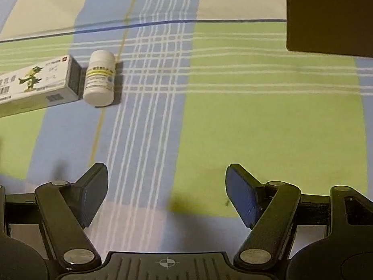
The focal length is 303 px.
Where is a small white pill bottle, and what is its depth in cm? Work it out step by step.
Position in the image: (101, 78)
Edge pixels: (97, 107), (101, 50)
Size in the image = √((101 - 97)² + (107 - 50)²) = 57 px
Actual size ≈ 5.3 cm
Distance = focal length × actual size / size in the image = 303 × 5.3 / 57 = 28.2 cm
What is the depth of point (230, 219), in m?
0.20
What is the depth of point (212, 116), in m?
0.24
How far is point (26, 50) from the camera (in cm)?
35.2
